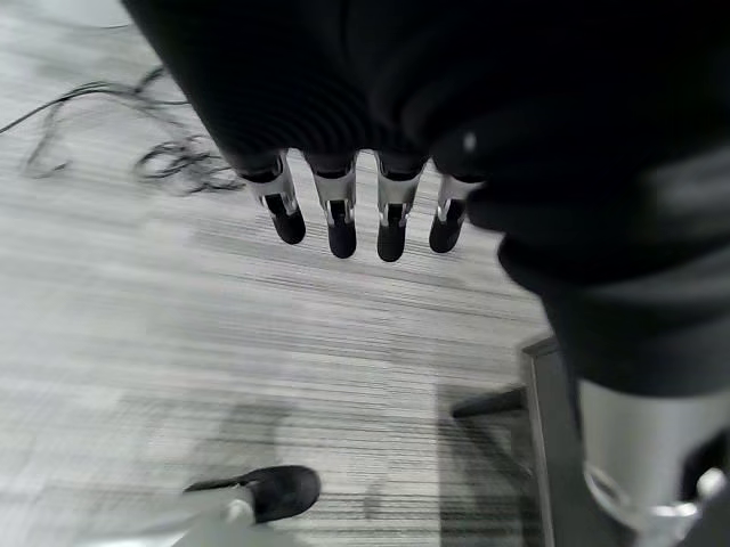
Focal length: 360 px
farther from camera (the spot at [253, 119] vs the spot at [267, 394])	The spot at [267, 394].
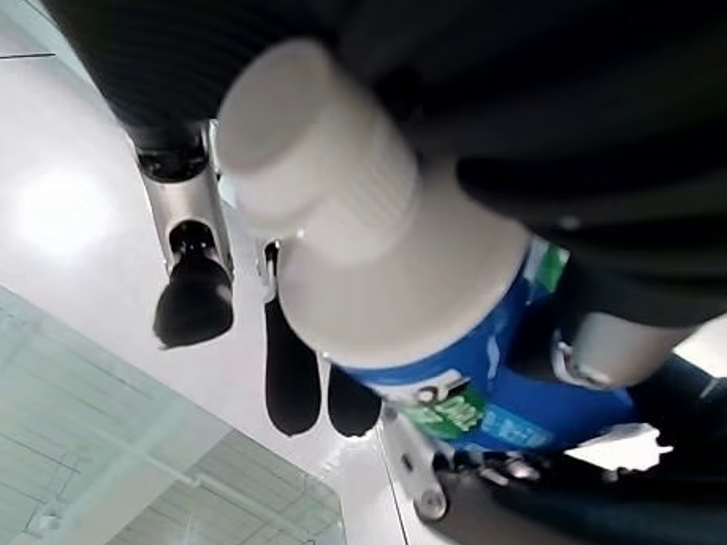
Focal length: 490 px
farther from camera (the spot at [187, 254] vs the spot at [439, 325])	The spot at [187, 254].
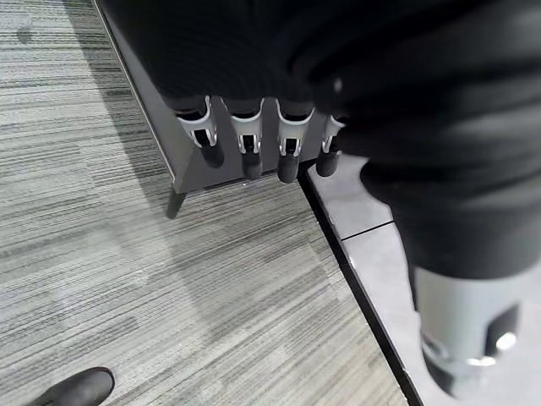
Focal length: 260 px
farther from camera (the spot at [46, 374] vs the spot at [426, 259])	The spot at [46, 374].
